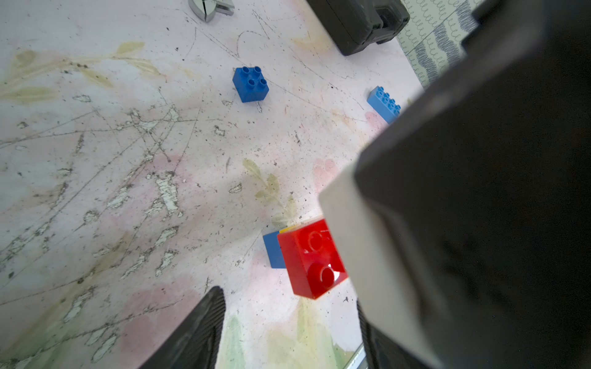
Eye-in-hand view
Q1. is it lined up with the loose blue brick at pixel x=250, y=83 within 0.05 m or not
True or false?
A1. False.

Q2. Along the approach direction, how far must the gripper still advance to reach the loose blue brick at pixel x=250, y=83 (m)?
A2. 0.202 m forward.

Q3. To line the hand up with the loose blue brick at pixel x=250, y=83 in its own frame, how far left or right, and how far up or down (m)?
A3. 0.048 m left; 0.073 m up.

